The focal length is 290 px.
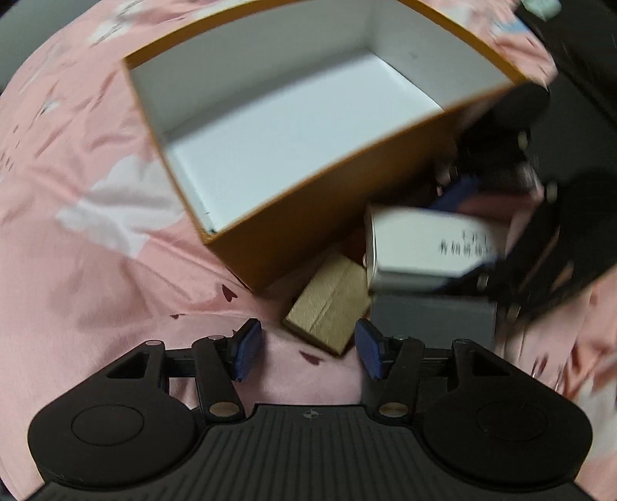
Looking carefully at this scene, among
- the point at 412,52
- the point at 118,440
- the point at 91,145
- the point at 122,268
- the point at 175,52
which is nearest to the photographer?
the point at 118,440

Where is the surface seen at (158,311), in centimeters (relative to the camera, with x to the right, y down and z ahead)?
(-9.5, 3.5, 16.2)

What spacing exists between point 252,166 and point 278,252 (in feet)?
0.399

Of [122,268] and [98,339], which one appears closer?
[98,339]

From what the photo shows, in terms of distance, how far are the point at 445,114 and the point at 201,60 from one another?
231mm

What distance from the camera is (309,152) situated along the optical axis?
0.263m

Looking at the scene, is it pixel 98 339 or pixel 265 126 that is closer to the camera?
pixel 98 339

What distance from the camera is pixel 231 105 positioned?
11.14 inches

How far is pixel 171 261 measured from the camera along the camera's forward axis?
21.6 cm

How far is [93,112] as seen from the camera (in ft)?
0.881

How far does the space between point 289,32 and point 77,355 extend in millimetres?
342

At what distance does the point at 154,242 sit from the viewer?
8.85 inches

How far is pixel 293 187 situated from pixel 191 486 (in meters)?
0.114

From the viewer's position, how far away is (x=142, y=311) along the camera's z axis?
0.153 m

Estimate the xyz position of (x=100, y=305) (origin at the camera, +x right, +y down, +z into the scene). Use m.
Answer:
(-0.121, 0.028, 0.133)

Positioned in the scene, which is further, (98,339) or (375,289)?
(375,289)

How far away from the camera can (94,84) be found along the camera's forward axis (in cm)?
28.9

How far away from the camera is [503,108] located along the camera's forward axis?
0.449 ft

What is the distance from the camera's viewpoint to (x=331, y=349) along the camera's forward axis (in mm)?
177

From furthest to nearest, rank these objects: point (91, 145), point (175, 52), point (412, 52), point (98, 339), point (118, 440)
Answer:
point (412, 52) > point (91, 145) > point (175, 52) > point (98, 339) > point (118, 440)

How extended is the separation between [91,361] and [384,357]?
0.133 m

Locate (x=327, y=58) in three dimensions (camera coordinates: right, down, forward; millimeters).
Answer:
(24, -258, 309)

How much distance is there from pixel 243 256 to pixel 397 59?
1.097ft
